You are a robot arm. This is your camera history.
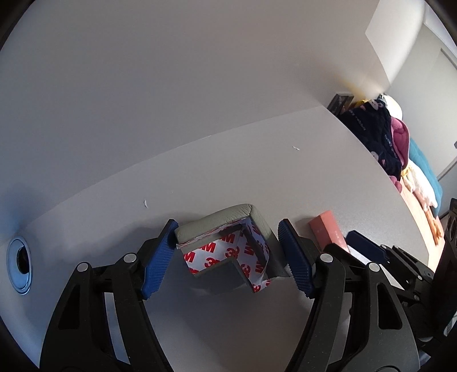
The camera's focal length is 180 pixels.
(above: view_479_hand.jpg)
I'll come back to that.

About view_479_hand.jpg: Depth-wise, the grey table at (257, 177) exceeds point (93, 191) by 52 mm.
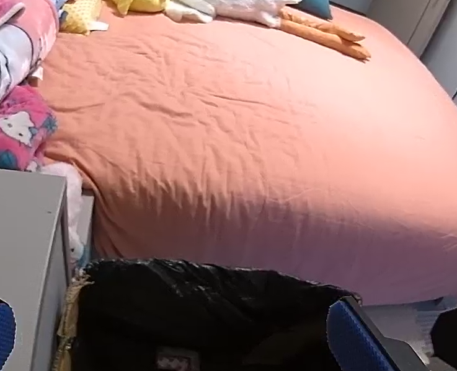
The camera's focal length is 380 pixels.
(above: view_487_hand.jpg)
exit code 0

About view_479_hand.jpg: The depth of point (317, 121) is 286 mm.
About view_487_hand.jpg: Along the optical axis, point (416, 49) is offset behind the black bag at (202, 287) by 1901 mm.
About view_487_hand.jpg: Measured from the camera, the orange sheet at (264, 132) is 929 mm away.
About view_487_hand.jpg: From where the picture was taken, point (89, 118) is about 769 mm away.
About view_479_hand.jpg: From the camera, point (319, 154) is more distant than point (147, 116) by 106 mm.
